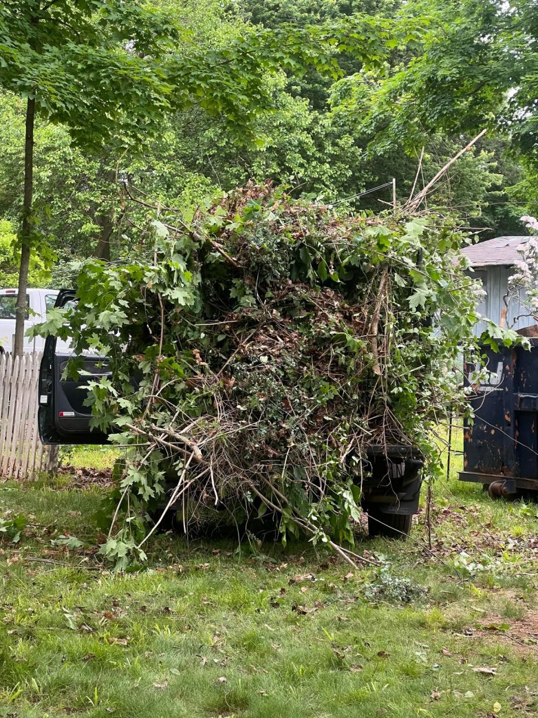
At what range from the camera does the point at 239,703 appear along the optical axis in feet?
11.7

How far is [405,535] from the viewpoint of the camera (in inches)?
270

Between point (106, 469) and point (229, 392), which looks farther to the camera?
point (106, 469)

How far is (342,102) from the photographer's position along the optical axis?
19.5 metres

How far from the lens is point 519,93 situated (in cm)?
1559

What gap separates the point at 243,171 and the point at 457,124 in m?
6.52

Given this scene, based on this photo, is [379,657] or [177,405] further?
[177,405]

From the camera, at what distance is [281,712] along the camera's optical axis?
3441 mm

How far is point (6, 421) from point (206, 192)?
13110 mm

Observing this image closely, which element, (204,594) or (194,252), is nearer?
(204,594)

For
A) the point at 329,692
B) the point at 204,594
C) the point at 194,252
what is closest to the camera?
the point at 329,692

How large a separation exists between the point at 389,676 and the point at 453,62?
14.7 m

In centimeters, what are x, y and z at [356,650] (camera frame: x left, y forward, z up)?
(-49, 418, -163)

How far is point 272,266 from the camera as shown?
6.08 metres

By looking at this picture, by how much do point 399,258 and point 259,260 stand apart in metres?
1.17

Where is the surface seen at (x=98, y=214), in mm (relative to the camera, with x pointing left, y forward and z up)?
(5102, 22422, 4329)

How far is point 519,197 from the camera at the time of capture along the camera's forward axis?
65.6 feet

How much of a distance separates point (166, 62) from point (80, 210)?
15.5 metres

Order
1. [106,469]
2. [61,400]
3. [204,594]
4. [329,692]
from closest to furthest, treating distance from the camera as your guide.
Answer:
[329,692] → [204,594] → [61,400] → [106,469]

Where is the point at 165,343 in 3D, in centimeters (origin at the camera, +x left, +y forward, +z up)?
(82, 596, 12)

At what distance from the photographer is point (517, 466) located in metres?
8.70

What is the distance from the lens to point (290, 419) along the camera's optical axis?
18.7 ft

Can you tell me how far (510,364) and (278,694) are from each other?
6.06m
